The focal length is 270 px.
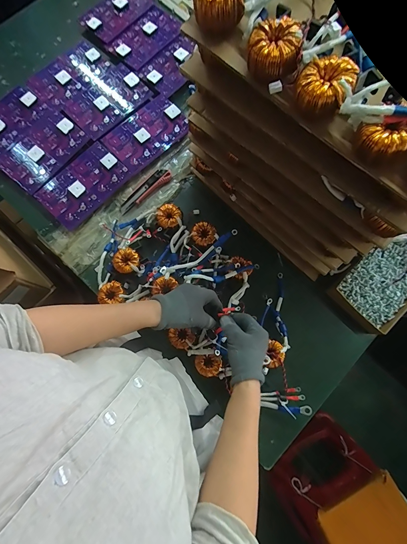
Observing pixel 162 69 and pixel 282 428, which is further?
pixel 162 69

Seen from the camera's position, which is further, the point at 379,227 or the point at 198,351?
the point at 198,351

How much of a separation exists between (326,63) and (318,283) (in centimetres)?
42.9

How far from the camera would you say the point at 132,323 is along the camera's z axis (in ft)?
1.364

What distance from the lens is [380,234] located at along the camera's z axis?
14.97 inches

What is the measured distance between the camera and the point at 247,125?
0.449 m

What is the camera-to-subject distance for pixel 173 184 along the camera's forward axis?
2.179ft

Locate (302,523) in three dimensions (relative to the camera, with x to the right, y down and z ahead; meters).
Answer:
(0.334, 0.846, 0.902)

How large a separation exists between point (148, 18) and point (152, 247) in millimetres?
648

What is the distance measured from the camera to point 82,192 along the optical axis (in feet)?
2.057

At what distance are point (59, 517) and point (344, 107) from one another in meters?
0.446

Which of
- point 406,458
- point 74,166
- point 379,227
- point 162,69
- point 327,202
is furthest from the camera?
point 406,458

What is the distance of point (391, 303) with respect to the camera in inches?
22.64

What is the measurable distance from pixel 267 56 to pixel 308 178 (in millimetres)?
172

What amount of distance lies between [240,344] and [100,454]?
241 millimetres

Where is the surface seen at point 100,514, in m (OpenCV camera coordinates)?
(-0.077, 0.181, 0.200)

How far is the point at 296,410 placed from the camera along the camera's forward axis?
525 mm

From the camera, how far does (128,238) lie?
0.626 meters

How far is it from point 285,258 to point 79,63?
730 millimetres

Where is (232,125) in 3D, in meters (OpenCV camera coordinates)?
(0.049, -0.243, 0.447)

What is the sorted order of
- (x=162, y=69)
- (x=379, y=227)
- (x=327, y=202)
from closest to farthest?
(x=379, y=227)
(x=327, y=202)
(x=162, y=69)

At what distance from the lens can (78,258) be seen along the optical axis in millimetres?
627

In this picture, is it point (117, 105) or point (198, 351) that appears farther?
point (117, 105)
